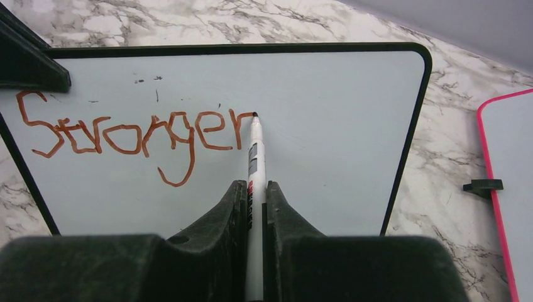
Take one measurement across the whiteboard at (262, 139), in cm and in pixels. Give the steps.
True size ≈ 29.1 cm
Opposite edges: (6, 142), (411, 138)
Size in pixels = √((411 − 6)² + (142 − 138)²) = 405 px
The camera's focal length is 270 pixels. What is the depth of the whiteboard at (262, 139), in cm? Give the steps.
Distance = focal length × true size / size in pixels = 270 × 29.1 / 405 = 19.4 cm
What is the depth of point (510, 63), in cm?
48.9
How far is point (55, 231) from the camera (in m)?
0.22
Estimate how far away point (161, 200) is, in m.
0.22
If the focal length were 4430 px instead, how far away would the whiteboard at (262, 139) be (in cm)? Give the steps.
Distance = focal length × true size / size in pixels = 4430 × 29.1 / 405 = 318.3 cm
